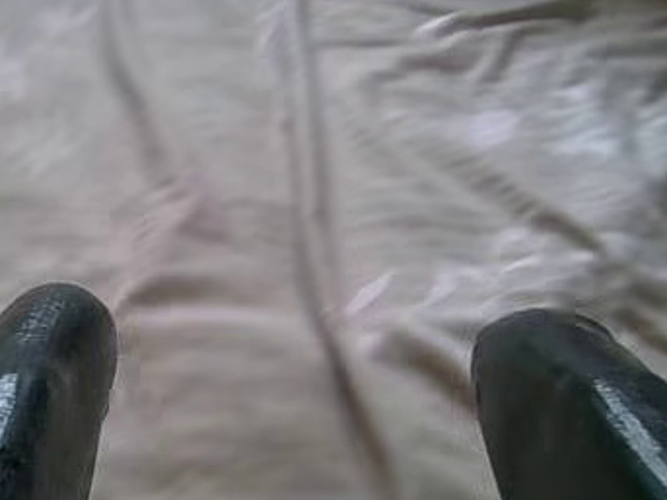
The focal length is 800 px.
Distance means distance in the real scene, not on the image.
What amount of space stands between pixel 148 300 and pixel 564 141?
0.341 m

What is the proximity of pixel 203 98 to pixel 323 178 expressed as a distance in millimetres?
124

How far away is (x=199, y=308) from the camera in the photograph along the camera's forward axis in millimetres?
421

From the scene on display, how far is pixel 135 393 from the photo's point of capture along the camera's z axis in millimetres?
373

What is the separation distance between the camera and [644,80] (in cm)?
68.9

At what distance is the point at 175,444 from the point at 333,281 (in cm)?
14.0

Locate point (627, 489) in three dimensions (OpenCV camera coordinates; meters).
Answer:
(0.024, 0.020, 0.068)

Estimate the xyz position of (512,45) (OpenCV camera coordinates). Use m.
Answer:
(0.151, -0.175, 0.711)

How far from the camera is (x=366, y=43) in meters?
0.677

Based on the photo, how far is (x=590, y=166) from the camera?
0.579 meters

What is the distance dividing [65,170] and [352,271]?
0.657ft

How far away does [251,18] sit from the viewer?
0.685 metres

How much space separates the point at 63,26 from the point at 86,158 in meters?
0.186

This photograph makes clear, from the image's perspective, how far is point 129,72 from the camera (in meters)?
0.596

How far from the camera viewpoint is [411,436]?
375 mm

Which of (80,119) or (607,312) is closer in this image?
(607,312)

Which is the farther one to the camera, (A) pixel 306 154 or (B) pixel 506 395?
(A) pixel 306 154

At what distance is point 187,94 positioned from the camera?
584 millimetres

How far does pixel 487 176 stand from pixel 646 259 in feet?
0.376

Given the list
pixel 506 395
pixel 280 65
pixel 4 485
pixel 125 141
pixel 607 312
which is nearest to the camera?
pixel 4 485

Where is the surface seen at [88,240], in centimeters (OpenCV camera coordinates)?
(-14.6, -0.6, 45.2)

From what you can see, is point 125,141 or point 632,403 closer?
point 632,403

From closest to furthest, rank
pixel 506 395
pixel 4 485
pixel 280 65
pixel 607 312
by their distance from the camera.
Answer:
pixel 4 485 < pixel 506 395 < pixel 607 312 < pixel 280 65
